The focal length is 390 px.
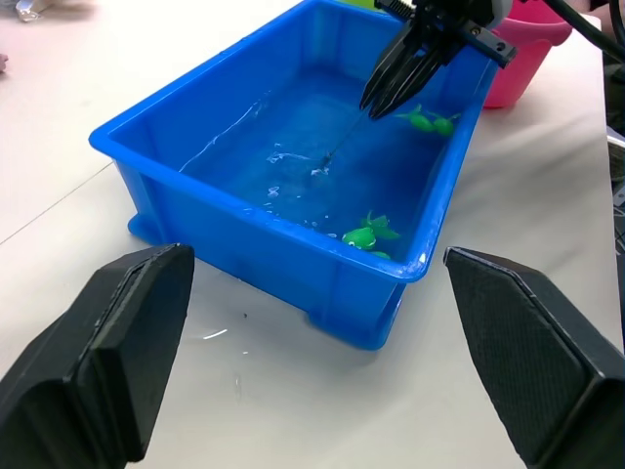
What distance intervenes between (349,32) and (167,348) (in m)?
0.37

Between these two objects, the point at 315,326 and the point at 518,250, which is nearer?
the point at 315,326

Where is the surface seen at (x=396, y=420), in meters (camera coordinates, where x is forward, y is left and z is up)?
(0.199, -0.047, -0.097)

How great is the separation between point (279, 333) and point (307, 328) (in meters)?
0.02

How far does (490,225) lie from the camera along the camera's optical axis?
11.68 inches

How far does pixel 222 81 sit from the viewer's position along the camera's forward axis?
277mm

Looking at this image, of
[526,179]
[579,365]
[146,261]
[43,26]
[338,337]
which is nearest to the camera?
[579,365]

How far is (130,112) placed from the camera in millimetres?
226

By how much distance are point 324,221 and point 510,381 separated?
20.3 cm

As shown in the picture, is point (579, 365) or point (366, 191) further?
point (366, 191)

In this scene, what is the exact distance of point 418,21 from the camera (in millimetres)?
264

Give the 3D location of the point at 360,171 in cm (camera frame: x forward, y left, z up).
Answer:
(30.8, -4.3, 5.1)

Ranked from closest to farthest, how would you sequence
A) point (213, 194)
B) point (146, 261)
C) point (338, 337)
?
point (146, 261), point (213, 194), point (338, 337)

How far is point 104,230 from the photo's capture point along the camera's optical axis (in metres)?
0.27

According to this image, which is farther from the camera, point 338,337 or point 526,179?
point 526,179

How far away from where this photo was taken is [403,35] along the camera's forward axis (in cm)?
26.8

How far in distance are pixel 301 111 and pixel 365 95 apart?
8.9 cm

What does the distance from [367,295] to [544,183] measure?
0.25m

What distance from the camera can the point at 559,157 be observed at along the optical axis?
371 millimetres

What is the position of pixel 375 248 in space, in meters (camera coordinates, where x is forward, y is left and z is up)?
(0.257, -0.046, -0.009)

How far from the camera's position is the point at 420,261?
6.74 inches

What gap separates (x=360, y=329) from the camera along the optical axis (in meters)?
0.22
